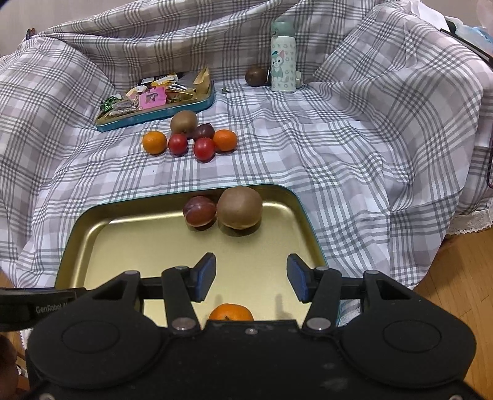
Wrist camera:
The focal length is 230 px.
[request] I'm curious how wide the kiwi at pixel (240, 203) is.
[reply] approx. 5.4 cm
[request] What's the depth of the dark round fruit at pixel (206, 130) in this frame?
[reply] approx. 36.7 cm
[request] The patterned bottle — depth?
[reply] approx. 46.4 cm
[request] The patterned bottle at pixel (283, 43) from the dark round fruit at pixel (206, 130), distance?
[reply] approx. 32.4 cm
